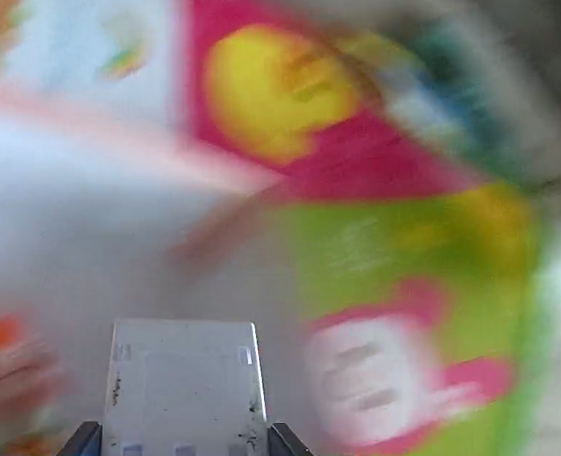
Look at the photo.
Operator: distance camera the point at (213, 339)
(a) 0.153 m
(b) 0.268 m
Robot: a
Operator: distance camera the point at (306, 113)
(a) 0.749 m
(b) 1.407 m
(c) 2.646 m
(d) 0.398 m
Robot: d
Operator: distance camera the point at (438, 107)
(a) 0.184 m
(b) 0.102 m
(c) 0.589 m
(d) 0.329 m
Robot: c
